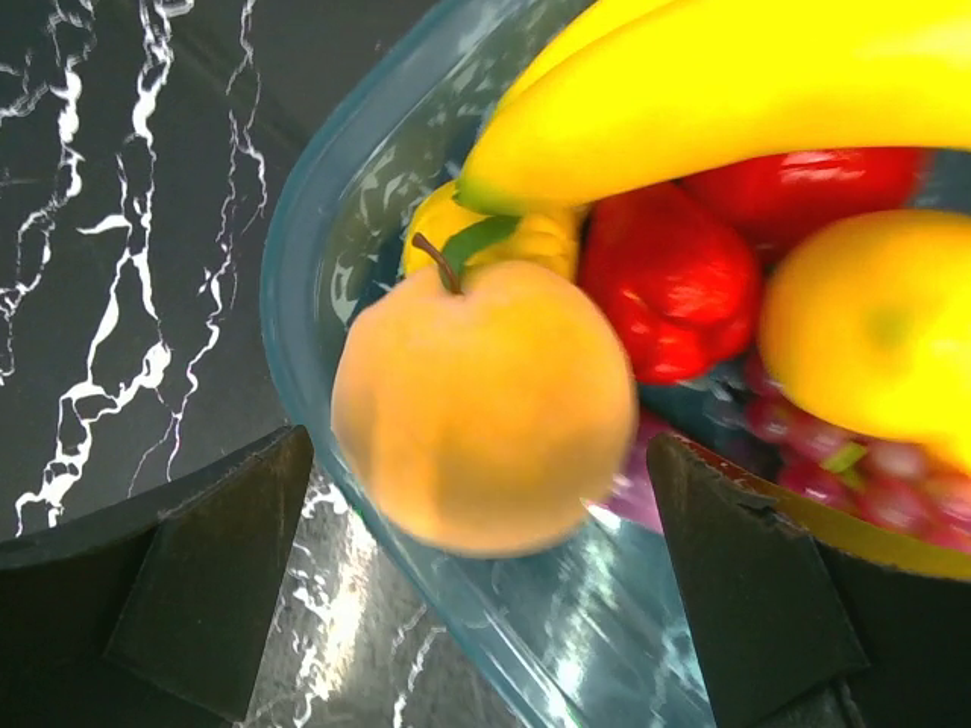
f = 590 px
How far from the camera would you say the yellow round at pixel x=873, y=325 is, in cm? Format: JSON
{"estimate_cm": 14.1}
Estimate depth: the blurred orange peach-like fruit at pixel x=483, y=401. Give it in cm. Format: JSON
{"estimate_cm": 13.1}
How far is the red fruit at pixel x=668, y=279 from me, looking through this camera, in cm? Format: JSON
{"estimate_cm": 17.4}
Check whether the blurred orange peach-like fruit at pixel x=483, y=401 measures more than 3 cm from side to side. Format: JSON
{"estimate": true}
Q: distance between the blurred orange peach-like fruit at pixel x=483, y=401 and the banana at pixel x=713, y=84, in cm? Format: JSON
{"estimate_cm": 8.0}
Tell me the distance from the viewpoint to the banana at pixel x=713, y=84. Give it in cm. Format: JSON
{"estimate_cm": 11.8}
